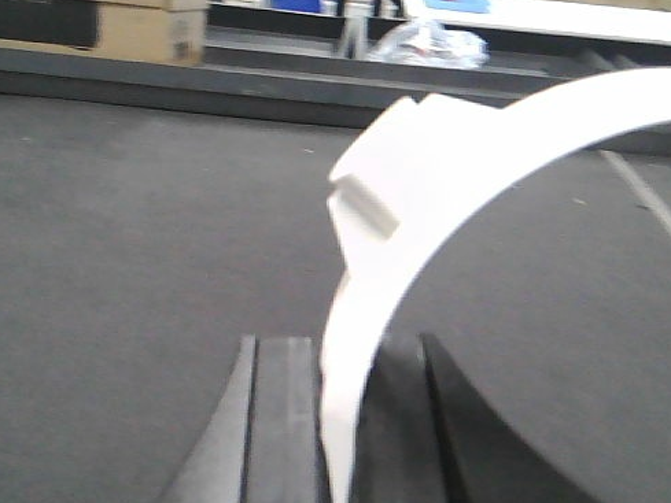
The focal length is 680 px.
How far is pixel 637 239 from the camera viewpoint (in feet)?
2.80

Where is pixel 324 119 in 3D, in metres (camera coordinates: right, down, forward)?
(-0.017, -0.212, 1.084)

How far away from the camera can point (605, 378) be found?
0.62 m

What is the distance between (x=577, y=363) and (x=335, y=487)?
1.957ft

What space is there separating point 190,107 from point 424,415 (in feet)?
3.48

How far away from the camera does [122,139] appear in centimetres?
98.8

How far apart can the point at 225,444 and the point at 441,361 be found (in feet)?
0.12

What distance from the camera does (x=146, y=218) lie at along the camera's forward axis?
0.80 metres

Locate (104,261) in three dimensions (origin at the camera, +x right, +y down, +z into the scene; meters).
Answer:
(-0.242, 0.010, 0.721)

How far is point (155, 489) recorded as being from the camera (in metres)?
0.48

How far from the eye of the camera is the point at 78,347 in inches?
23.80

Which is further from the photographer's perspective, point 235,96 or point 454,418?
point 235,96

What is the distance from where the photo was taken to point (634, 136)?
1055 mm

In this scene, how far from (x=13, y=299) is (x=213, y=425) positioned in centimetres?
63.2

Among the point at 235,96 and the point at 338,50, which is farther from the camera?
the point at 338,50

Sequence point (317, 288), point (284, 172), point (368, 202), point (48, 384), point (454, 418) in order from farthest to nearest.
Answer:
point (284, 172)
point (317, 288)
point (48, 384)
point (368, 202)
point (454, 418)

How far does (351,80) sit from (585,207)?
0.54 m

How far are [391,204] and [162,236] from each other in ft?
2.28

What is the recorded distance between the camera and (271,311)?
66.9 centimetres

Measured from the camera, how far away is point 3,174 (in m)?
0.86

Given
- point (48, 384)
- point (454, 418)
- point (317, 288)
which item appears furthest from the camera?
point (317, 288)

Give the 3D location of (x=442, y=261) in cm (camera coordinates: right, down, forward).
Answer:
(12.1, 1.1, 77.1)

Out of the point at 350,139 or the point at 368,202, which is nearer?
the point at 368,202
